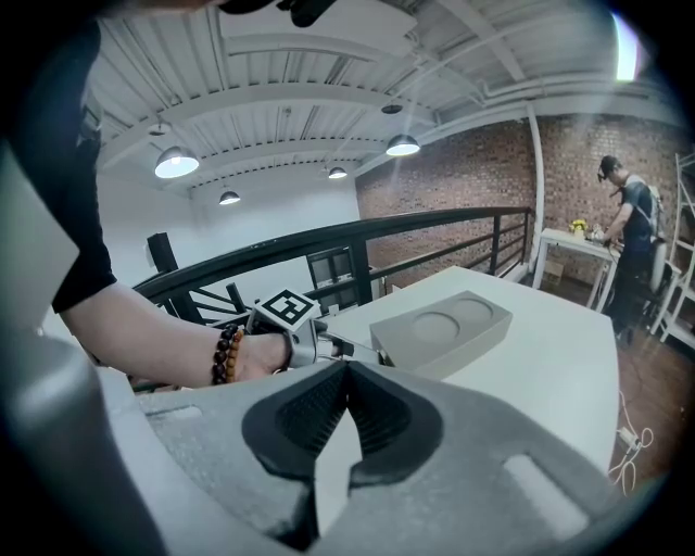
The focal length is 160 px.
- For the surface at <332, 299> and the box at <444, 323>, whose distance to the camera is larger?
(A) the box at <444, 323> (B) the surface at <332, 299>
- (B)
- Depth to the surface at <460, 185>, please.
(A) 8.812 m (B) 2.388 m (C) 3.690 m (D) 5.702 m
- (B)
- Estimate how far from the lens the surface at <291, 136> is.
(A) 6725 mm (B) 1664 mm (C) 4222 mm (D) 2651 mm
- (D)
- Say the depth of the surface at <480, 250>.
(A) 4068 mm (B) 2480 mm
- (B)
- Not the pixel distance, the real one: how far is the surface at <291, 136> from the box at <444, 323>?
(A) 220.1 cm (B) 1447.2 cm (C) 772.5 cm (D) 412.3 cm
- (D)
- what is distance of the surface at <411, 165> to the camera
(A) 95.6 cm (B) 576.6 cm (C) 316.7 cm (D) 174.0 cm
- (C)
